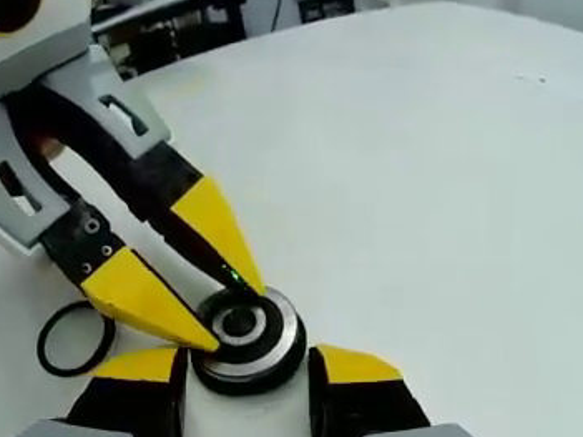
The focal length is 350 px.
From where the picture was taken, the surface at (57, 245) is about 9.4cm away.
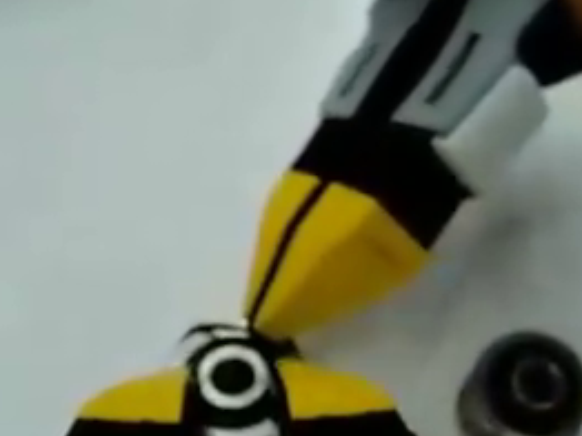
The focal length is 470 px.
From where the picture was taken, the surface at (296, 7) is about 38.6cm away.
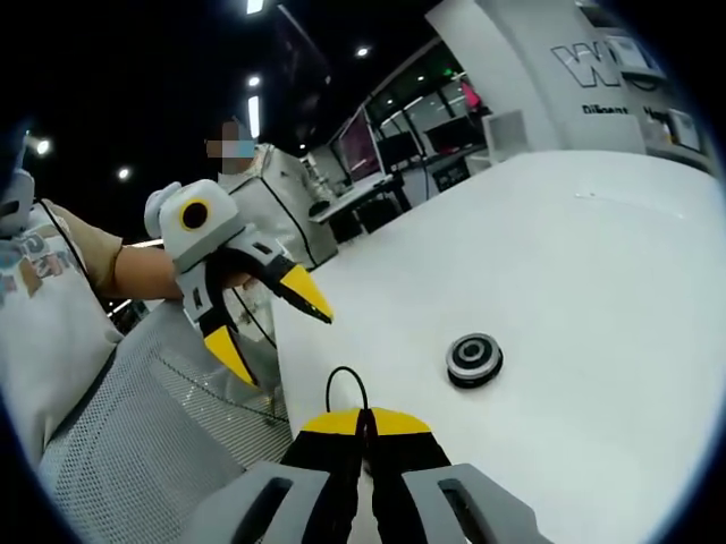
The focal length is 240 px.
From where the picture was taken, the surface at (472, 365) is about 15.1cm away.
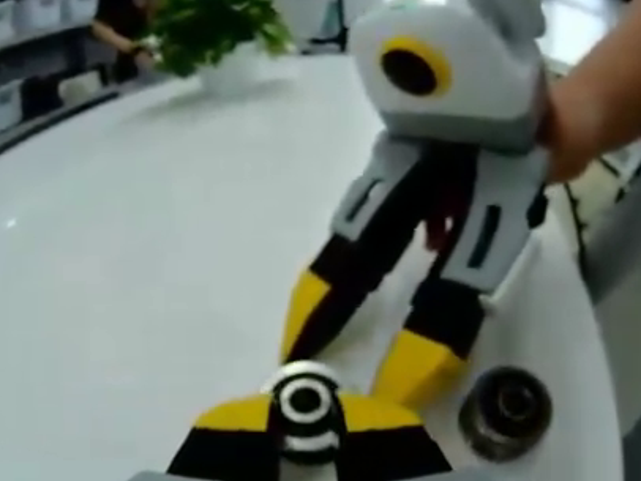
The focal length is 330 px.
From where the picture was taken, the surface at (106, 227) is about 25.9cm away.
